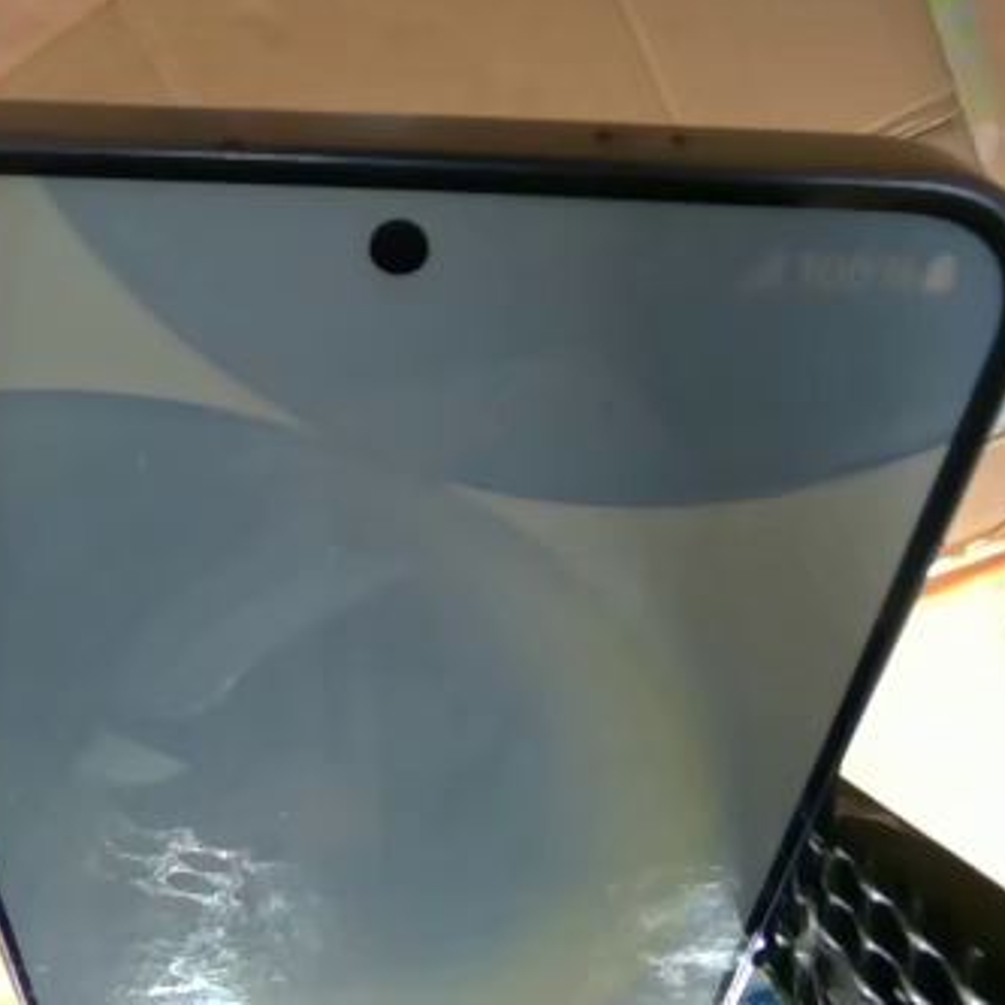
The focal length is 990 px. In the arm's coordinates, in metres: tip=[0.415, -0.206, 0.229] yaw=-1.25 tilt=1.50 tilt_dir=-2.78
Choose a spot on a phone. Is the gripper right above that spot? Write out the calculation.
Phone: at (405, 445)
Where the gripper would land: (388, 810)
Error right in the image ≈ 0.023 m
Error up in the image ≈ 0.013 m
Image right, in the arm's axes = (cos(yaw), sin(yaw)) = (cos(-1.25), sin(-1.25)) = (0.315, -0.949)
Image up, in the arm's axes = (-sin(yaw), cos(yaw)) = (0.949, 0.315)
Move = error right × image right + error up × image up = 0.023 × (0.315, -0.949) + 0.013 × (0.949, 0.315) = (0.020, -0.018) m
New position = tip + move = (0.415, -0.206) + (0.020, -0.018) = (0.435, -0.224) m
Length of the move = √(0.020² + (-0.018)²) = 0.027 m
Lined up (within 0.02 m)? 0.027 ≥ 0.02, so no
